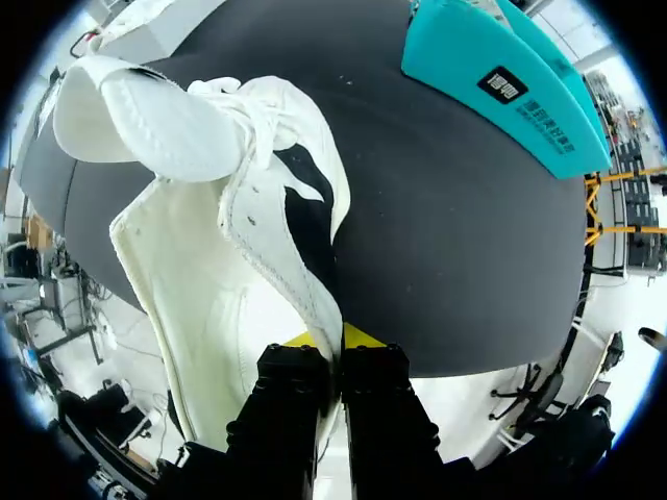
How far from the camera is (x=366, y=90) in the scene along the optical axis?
0.225 metres

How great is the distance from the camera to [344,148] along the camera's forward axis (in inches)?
8.86

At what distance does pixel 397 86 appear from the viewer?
0.750 ft

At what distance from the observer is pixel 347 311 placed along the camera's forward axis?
23.1 centimetres

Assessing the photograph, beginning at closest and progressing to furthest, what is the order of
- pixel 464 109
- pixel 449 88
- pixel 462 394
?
pixel 449 88 < pixel 464 109 < pixel 462 394

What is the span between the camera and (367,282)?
23.2 cm

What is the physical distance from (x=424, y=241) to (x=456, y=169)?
10.7 centimetres

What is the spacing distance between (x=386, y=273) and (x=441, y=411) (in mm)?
1600

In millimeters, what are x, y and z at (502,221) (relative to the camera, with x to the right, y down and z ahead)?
(240, -35, 249)

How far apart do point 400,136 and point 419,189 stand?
0.067 m

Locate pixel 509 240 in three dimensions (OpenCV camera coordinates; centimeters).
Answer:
(25.6, -0.8, 25.1)

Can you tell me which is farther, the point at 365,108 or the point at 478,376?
the point at 478,376

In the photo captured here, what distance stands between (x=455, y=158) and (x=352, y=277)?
20.0cm

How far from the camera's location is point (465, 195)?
0.241 meters

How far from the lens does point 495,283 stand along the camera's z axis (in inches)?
9.85

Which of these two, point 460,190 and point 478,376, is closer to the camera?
point 460,190

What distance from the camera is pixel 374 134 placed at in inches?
8.97

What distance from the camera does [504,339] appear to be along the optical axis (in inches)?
10.16

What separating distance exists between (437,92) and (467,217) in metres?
0.185

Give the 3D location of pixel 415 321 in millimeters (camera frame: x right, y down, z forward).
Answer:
(95, 90, 239)

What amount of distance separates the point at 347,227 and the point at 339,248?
23 millimetres

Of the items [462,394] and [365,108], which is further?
[462,394]

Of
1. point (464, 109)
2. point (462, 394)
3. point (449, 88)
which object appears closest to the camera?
point (449, 88)
